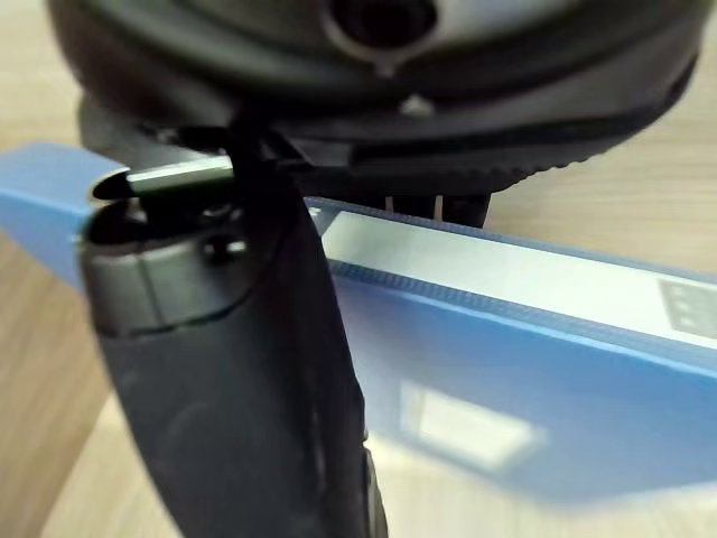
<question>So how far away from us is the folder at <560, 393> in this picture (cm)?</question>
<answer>About 10.4 centimeters.</answer>
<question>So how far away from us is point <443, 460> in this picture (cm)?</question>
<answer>About 22.9 centimeters.</answer>
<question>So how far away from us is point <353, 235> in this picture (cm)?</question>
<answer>About 10.0 centimeters.</answer>
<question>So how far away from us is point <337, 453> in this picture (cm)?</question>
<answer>About 6.3 centimeters.</answer>
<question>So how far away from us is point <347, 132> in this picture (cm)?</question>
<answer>About 5.3 centimeters.</answer>
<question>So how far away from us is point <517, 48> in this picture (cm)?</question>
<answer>About 3.8 centimeters.</answer>
